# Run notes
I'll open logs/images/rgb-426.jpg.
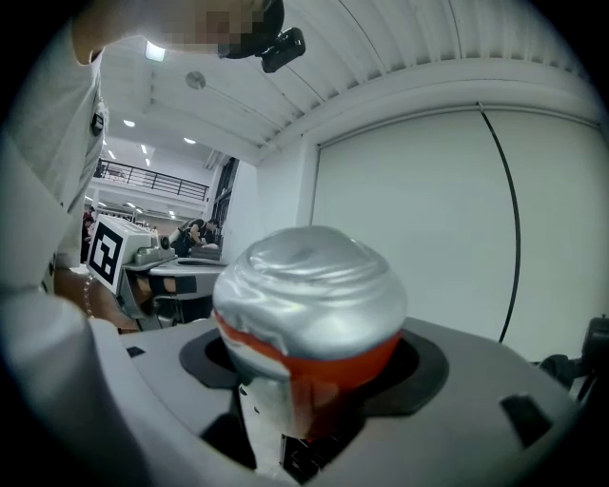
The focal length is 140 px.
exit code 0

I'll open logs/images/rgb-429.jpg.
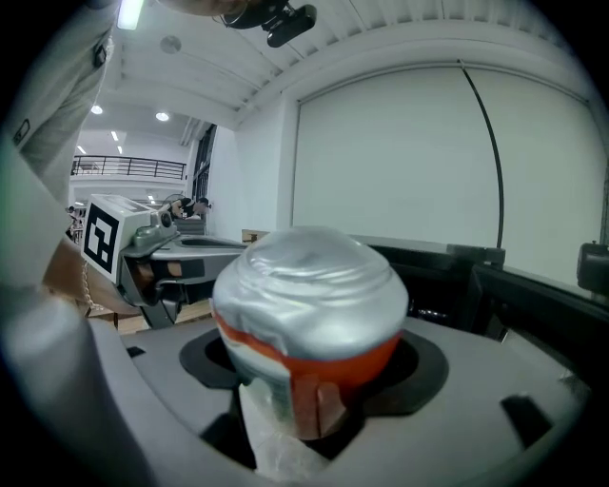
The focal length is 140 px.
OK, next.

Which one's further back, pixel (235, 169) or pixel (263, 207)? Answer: pixel (235, 169)
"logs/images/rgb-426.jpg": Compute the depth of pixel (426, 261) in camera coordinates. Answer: approx. 773 millimeters
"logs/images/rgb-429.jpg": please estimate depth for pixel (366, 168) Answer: approx. 975 millimeters
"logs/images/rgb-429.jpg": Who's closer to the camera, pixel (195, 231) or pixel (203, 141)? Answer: pixel (195, 231)
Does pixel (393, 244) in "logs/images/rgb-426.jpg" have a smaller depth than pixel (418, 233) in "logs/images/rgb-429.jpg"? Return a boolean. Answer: false
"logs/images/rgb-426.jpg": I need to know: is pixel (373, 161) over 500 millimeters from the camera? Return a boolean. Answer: true
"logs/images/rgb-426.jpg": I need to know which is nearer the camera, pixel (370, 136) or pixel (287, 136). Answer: pixel (370, 136)
